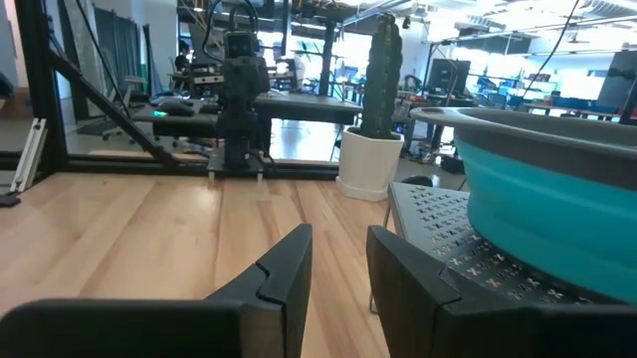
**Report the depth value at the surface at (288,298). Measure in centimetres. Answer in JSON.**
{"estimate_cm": 6.2}

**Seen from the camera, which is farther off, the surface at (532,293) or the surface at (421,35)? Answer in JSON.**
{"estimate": "surface at (421,35)"}

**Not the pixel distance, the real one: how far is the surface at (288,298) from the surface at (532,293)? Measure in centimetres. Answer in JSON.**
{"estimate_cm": 16.6}

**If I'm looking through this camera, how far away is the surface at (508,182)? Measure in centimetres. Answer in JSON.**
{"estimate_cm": 16.1}

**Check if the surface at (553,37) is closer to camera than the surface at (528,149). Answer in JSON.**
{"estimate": false}

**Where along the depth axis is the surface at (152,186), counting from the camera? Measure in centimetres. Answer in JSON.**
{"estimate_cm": 64.4}

